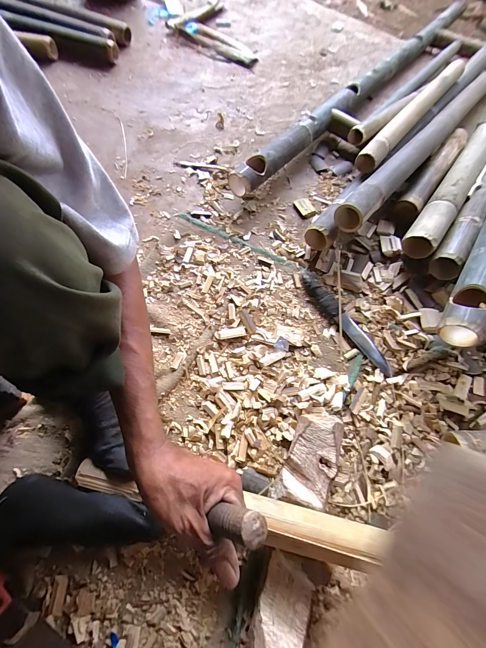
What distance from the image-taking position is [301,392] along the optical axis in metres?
0.53

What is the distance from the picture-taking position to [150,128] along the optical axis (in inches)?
32.17

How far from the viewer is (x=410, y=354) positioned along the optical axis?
570 mm

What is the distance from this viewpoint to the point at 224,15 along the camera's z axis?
1.10 meters

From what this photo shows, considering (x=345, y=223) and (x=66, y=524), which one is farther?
(x=345, y=223)

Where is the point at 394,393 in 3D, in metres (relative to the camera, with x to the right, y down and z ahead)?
(0.287, 0.131, 0.537)

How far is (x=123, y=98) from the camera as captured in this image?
876 mm

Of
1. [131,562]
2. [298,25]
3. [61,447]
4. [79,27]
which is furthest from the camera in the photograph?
[298,25]

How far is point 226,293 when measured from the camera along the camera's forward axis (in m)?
0.61

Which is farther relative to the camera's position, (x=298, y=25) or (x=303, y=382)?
(x=298, y=25)

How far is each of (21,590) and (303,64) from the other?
157.8cm

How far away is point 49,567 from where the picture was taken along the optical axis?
413mm

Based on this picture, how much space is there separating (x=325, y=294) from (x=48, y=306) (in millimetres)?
536

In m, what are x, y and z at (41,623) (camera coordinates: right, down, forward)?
(-0.276, 0.411, 0.387)

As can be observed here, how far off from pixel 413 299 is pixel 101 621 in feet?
2.54

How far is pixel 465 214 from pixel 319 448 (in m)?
0.63

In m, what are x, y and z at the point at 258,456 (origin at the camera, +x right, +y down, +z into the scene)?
(0.027, 0.228, 0.487)

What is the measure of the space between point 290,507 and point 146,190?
0.76 metres

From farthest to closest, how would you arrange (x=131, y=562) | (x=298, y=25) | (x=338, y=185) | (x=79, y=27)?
(x=298, y=25)
(x=79, y=27)
(x=338, y=185)
(x=131, y=562)

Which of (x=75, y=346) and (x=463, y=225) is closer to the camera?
(x=75, y=346)

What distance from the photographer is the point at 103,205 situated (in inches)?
9.93

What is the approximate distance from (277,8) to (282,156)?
2.914 feet

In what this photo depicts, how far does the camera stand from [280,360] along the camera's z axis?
1.832 ft
